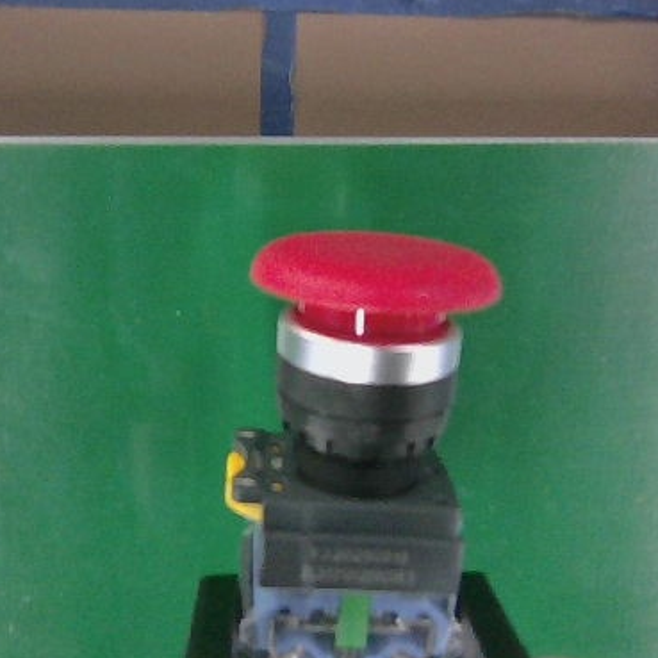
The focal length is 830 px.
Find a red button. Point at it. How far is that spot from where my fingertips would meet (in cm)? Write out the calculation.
Where the fingertips would meet: pixel (341, 623), depth ≈ 16.0 cm
Red button: pixel (361, 287), depth ≈ 13.4 cm
Ahead = object depth - fingertip depth = 13.4 - 16.0 = -2.6 cm
Right of the fingertips ≈ 0.1 cm
Down from the fingertips ≈ -6.4 cm
Distance = √(ahead² + right² + down²) = √((-2.6)² + 0.1² + (-6.4)²) = 6.9 cm
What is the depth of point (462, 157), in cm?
18.4
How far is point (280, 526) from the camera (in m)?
0.137
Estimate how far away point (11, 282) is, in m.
0.181
